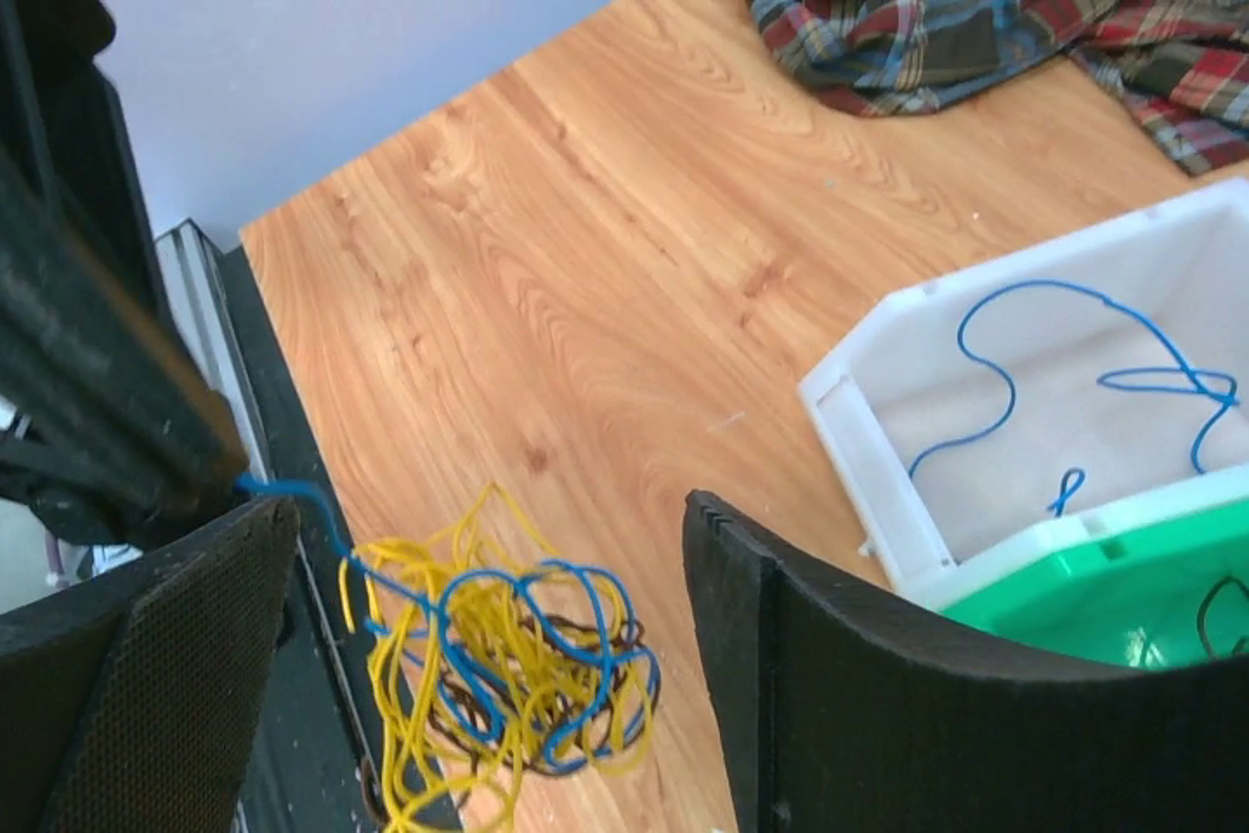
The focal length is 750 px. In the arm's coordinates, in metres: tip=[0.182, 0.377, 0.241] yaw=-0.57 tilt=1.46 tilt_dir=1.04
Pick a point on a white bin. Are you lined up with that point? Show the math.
White bin: pixel (958, 521)
Going straight down, the gripper lands at: (653, 726)
Gap right in the picture ≈ 0.145 m
Gap up in the picture ≈ 0.079 m
Picture right, in the arm's axes = (cos(yaw), sin(yaw)) = (cos(-0.57), sin(-0.57)) = (0.842, -0.540)
Picture up, in the arm's axes = (-sin(yaw), cos(yaw)) = (0.540, 0.842)
Move = gap right × picture right + gap up × picture up = 0.145 × (0.842, -0.540) + 0.079 × (0.540, 0.842) = (0.165, -0.012) m
Goal = tip + move = (0.182, 0.377) + (0.165, -0.012) = (0.347, 0.365) m
Length of the move = √(0.165² + (-0.012)²) = 0.165 m
Lined up (within 0.02 m)? 0.165 ≥ 0.02, so no
